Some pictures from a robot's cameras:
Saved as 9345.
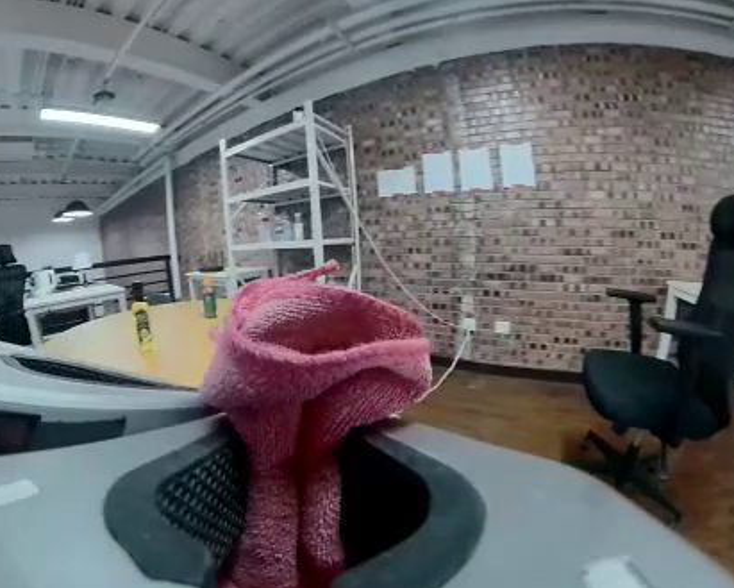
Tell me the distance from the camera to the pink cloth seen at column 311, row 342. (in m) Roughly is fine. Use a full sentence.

The pink cloth seen at column 311, row 342 sits 0.1 m from the camera.

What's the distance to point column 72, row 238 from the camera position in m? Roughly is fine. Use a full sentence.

In camera coordinates, point column 72, row 238 has a depth of 3.3 m.

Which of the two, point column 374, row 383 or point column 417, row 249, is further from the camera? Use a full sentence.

Out of point column 374, row 383 and point column 417, row 249, the one further from the camera is point column 417, row 249.

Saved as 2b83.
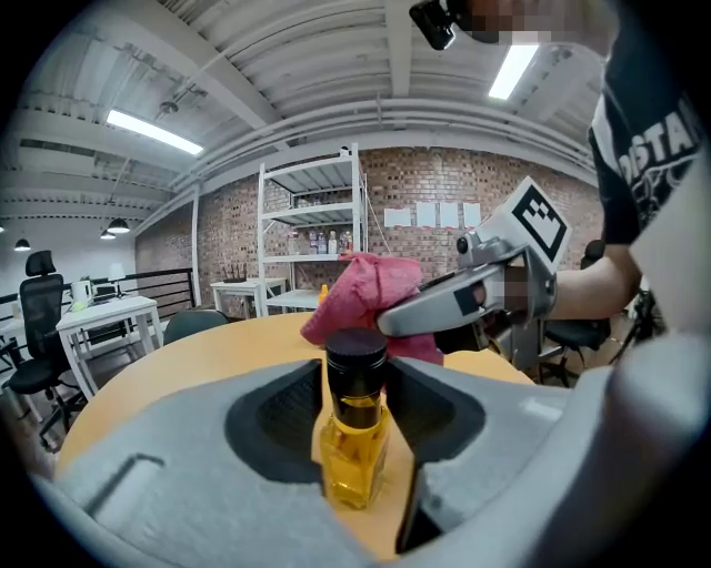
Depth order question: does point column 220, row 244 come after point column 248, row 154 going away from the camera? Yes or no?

Yes

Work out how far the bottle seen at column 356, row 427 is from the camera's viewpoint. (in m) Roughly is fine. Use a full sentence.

The estimated depth of the bottle seen at column 356, row 427 from the camera is 0.1 m.

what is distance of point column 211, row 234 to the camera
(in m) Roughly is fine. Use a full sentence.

Point column 211, row 234 appears at a camera distance of 2.4 m.

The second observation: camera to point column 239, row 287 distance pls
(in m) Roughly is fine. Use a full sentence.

The camera's distance to point column 239, row 287 comes out to 1.6 m.

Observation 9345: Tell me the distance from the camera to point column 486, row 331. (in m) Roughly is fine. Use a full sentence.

Point column 486, row 331 sits 2.1 m from the camera.

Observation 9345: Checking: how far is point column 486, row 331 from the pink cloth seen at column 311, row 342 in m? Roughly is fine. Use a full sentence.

From point column 486, row 331 to the pink cloth seen at column 311, row 342 it is 2.2 m.

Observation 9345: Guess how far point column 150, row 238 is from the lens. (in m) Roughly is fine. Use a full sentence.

The camera sees point column 150, row 238 at a depth of 3.9 m.

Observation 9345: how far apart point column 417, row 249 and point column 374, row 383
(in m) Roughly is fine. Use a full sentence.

Between point column 417, row 249 and point column 374, row 383, the distance is 2.1 m.

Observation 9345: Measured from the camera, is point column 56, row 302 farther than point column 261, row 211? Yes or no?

No

